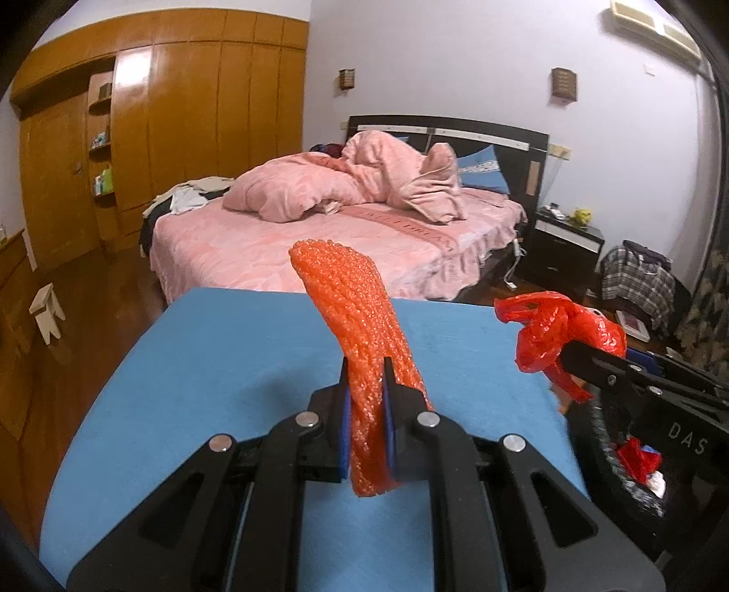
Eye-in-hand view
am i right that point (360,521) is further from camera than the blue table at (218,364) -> Nope.
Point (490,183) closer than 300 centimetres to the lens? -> Yep.
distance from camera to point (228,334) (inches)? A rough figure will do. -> 14 inches, roughly.
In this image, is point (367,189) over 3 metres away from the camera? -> Nope.
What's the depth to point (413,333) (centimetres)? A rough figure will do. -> It's 38 centimetres away.
